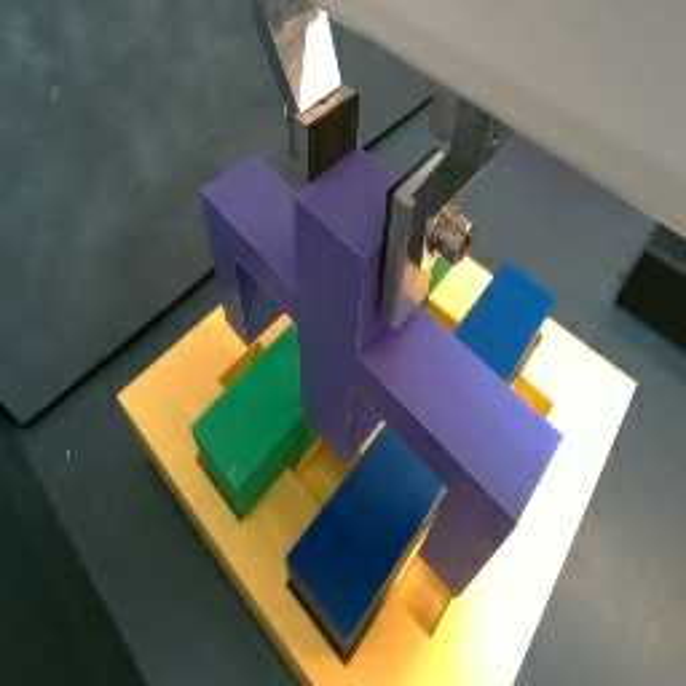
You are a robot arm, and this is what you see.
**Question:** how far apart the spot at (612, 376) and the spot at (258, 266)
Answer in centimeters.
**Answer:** ~23.4 centimeters.

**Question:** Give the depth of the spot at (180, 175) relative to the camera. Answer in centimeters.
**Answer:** ~35.1 centimeters.

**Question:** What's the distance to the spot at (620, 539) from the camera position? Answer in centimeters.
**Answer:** ~27.2 centimeters.

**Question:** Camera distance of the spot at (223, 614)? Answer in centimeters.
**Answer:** ~24.3 centimeters.

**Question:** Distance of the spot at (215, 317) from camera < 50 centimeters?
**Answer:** Yes.

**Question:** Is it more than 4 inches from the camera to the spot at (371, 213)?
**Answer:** Yes.

